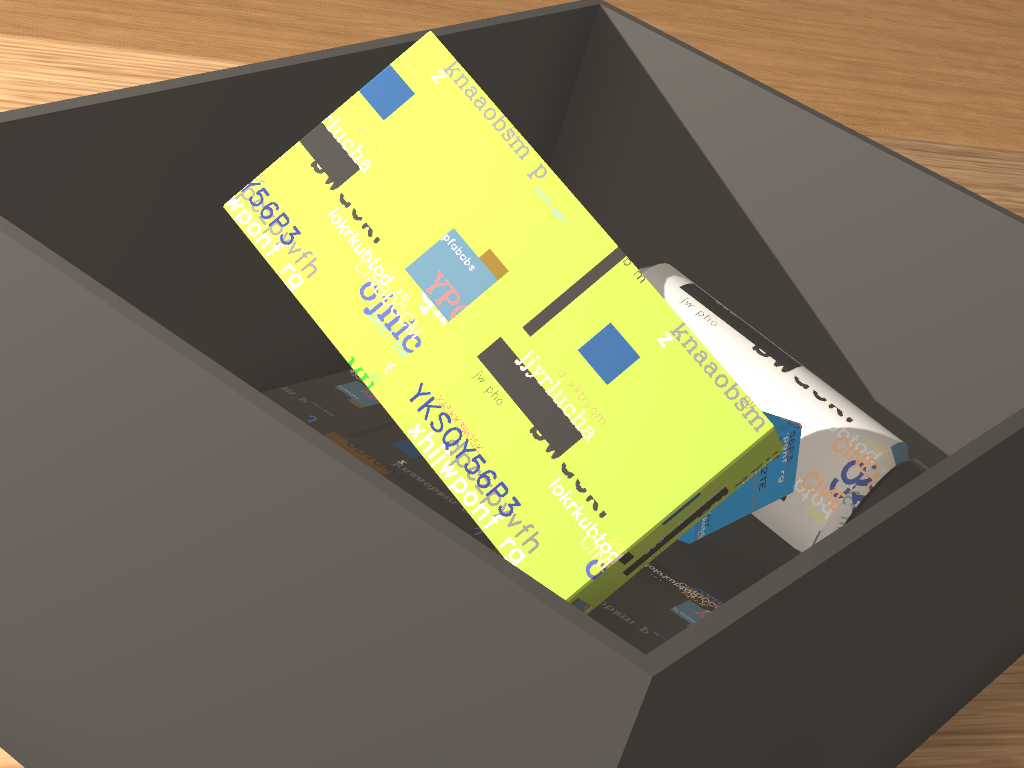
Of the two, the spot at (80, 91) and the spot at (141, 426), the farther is the spot at (80, 91).
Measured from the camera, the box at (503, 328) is 67.6cm away.
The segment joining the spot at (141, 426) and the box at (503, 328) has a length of 13.8cm.
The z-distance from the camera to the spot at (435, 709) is 54.8cm.
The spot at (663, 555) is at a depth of 86.9cm.
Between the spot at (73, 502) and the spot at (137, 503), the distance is 2.8cm.
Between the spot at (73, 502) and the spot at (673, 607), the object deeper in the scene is the spot at (673, 607).
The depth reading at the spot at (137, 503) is 59.8cm.
